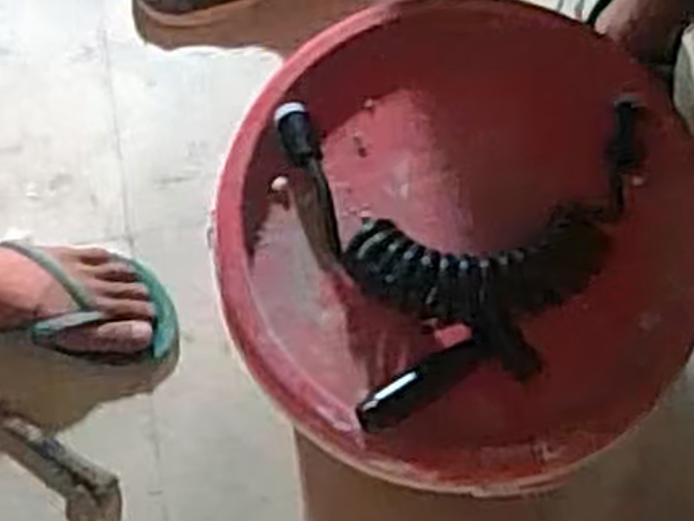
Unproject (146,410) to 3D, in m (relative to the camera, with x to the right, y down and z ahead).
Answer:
(-0.177, 0.133, 1.062)

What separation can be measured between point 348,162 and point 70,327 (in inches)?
15.45

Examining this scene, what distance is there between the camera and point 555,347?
2.345 feet

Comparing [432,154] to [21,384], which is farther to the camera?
[21,384]

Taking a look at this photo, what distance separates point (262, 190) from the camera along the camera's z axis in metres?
0.739

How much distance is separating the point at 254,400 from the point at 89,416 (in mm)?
145

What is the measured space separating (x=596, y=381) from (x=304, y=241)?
0.638 ft

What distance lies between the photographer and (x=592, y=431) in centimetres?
68.9

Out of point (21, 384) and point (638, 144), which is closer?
point (638, 144)

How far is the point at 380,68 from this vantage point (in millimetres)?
762

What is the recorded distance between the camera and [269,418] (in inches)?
41.58

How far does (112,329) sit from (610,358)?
1.625 ft

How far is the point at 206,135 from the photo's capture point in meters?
1.140

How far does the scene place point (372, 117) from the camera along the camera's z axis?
75.5 cm

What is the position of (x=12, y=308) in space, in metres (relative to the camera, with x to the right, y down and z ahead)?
(-0.286, 0.041, 1.029)

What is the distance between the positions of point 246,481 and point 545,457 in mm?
422

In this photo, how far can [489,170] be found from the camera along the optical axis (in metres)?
0.757

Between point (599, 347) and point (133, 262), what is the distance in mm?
501

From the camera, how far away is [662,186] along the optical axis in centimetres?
74.2

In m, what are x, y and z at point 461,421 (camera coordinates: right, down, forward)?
(0.066, 0.092, 0.683)
